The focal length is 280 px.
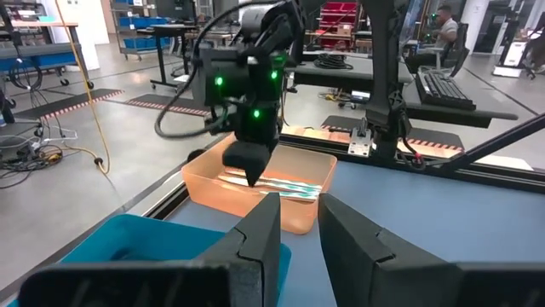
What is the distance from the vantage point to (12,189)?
210.3 cm

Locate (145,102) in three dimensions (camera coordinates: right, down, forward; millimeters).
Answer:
(-1916, -788, 4054)

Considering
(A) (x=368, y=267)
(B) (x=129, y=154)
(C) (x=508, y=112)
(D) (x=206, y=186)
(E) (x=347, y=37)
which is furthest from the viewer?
(E) (x=347, y=37)

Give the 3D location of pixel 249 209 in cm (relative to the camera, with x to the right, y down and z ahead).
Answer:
(-4.3, 9.1, 47.6)

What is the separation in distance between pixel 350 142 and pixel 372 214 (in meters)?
0.270

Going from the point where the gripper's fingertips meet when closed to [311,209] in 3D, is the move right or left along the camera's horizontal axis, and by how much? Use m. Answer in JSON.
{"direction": "right", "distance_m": 0.047}

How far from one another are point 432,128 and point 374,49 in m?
3.199

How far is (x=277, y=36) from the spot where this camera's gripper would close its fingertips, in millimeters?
302

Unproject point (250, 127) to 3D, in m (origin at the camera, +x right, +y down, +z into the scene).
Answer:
(-0.037, -0.043, 0.417)

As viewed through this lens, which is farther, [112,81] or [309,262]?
[112,81]

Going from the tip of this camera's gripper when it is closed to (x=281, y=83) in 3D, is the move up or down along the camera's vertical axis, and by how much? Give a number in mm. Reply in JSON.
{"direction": "up", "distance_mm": 124}

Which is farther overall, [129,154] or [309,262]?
[129,154]

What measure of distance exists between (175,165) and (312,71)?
6.011 ft

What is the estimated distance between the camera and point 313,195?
0.546 m

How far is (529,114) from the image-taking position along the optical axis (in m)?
4.037

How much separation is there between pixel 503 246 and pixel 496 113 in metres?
0.602

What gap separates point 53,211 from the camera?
6.258 ft

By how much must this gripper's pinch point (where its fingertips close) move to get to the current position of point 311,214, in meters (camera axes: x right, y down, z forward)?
(0.047, 0.073, 0.328)

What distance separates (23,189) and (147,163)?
0.899 metres

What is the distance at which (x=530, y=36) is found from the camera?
4931mm

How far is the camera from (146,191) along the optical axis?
7.008ft

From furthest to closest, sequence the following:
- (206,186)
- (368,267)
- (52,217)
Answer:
(52,217) → (206,186) → (368,267)

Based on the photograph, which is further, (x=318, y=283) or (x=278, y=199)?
(x=318, y=283)

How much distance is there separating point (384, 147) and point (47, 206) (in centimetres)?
231.3

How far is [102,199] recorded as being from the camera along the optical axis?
6.653 ft

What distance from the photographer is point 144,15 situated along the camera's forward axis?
5.118m

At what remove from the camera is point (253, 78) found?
38.5 centimetres
